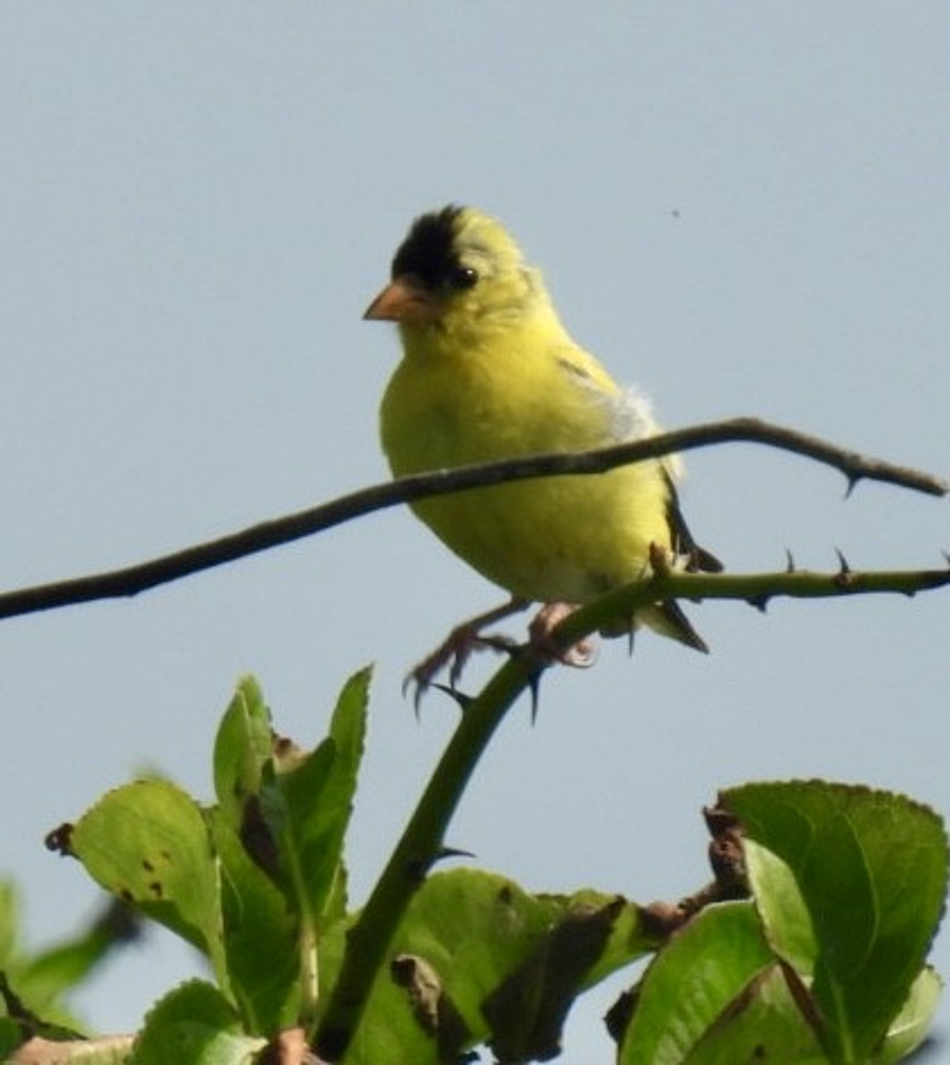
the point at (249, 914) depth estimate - 23.4 in
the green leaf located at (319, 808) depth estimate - 23.1 in
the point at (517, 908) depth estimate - 22.8 in
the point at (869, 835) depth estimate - 22.0 in
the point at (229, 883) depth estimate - 23.3 in
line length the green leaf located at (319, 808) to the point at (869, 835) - 3.7 in
